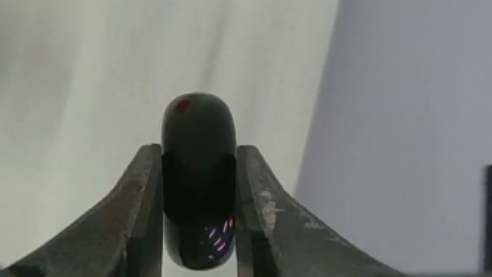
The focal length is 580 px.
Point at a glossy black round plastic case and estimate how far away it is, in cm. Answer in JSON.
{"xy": [200, 211], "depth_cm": 14.3}
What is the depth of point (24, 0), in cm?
19.7
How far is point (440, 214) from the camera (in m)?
0.76
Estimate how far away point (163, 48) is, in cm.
30.6
